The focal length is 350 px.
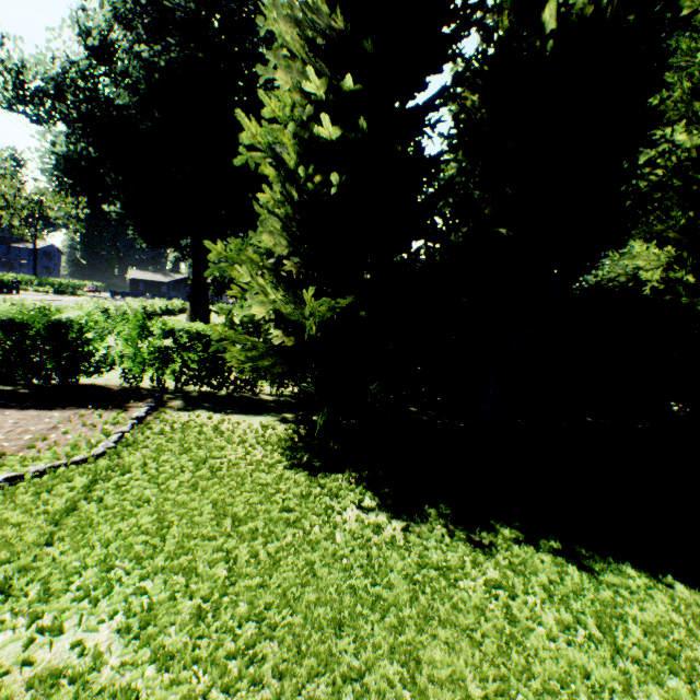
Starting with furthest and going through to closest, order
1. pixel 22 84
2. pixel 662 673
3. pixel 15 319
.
pixel 22 84 → pixel 15 319 → pixel 662 673

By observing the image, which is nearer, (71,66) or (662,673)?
(662,673)

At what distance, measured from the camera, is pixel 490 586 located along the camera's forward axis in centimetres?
343

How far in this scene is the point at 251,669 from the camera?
2.44 meters

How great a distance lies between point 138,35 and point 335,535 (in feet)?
65.0

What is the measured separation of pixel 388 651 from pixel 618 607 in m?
2.34

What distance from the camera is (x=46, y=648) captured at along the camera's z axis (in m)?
2.44

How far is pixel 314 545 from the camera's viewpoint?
3701 mm

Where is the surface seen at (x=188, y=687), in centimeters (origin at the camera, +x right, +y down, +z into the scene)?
(-104, 217, 225)

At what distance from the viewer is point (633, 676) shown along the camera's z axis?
265cm

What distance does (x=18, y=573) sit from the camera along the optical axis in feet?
9.90

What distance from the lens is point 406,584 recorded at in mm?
3283

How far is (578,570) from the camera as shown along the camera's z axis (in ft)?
12.5

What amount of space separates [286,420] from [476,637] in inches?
208

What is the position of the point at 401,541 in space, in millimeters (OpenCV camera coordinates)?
(593, 2192, 3996)

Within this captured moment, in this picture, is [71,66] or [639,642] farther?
[71,66]

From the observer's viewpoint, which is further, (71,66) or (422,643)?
(71,66)

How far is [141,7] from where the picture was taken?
14609 mm

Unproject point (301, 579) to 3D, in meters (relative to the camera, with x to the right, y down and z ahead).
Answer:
(-0.45, 2.12, 3.23)

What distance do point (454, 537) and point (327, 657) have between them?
6.91ft

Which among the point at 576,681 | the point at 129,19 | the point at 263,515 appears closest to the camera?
the point at 576,681

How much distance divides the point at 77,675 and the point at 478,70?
10.7 meters

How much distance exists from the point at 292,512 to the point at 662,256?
36.5 ft
